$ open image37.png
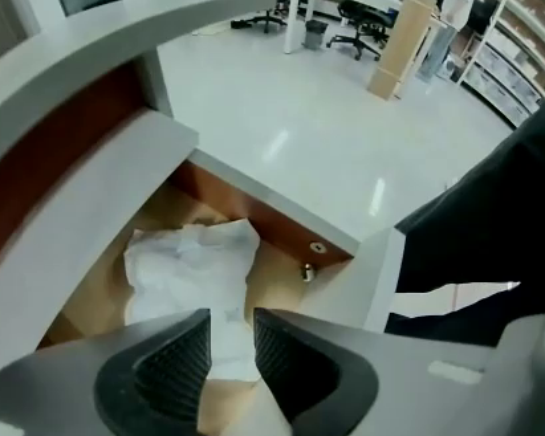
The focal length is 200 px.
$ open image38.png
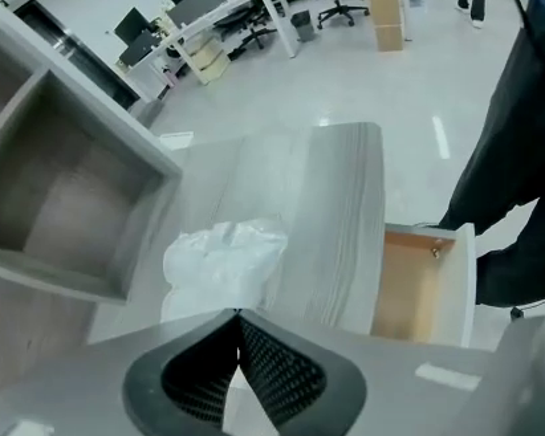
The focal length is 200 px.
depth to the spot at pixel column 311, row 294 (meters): 0.179
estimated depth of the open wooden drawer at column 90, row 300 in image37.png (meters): 0.105
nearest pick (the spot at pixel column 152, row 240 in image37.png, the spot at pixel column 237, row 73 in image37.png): spot at pixel column 152, row 240 in image37.png
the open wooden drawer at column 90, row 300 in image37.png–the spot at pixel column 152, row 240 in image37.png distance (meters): 0.071
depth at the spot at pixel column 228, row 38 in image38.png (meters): 2.697
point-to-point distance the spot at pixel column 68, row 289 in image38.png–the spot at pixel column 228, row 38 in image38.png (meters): 4.127
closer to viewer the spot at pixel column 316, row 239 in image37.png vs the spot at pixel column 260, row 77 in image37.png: spot at pixel column 316, row 239 in image37.png
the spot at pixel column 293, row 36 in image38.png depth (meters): 1.647
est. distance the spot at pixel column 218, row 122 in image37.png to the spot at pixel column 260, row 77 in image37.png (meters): 0.639
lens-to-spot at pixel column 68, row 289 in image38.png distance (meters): 0.168
